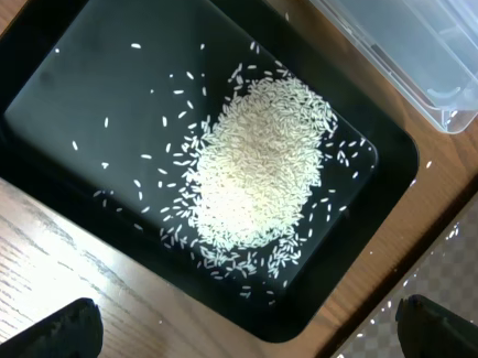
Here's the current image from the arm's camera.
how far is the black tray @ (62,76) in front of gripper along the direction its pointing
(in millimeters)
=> 185
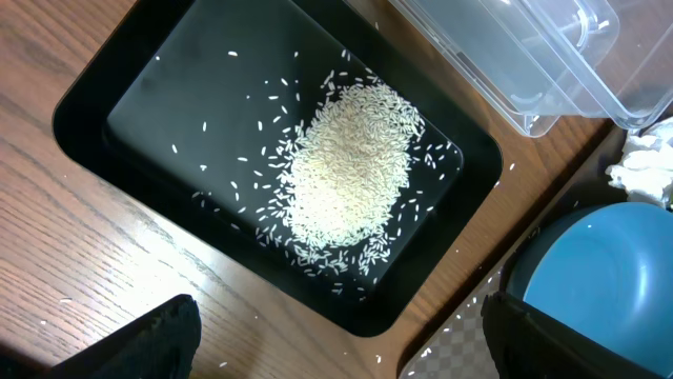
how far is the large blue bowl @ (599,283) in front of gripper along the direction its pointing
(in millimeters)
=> 201
